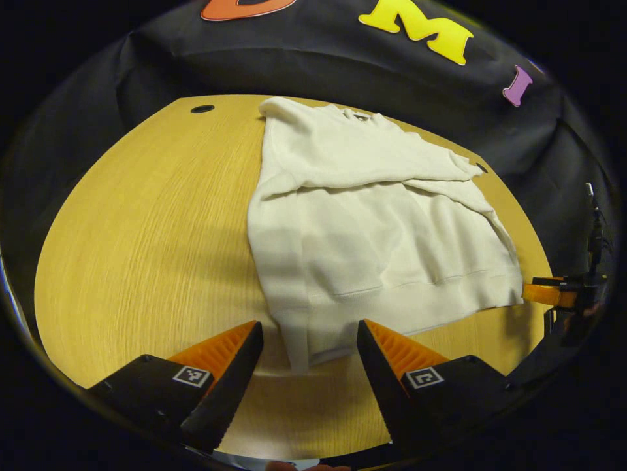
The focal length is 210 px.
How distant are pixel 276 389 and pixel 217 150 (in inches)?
12.01

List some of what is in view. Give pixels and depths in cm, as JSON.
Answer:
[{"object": "table", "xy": [147, 248], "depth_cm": 14.5}, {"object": "sweatshirt", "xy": [370, 242], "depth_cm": 18.3}]

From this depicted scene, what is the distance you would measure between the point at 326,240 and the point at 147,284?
0.16 metres

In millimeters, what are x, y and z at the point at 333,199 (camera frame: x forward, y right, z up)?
(204, 20, 40)

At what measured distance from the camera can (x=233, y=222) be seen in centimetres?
18.1

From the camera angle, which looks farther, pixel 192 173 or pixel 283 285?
pixel 192 173

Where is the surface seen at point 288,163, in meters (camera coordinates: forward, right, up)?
(0.223, -0.029, 0.093)

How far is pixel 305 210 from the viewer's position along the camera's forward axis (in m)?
0.19

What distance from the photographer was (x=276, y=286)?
5.84 inches

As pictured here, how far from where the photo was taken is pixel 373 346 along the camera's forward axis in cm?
10.3

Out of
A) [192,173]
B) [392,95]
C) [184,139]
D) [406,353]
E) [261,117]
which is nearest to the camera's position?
[406,353]

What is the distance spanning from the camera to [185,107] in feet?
1.06

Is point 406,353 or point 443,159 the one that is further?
point 443,159

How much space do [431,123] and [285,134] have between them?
21.48 inches

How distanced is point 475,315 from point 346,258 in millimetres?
178

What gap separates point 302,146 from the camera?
0.24 m

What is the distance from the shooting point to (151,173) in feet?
0.64

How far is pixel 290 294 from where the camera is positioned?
14.6cm
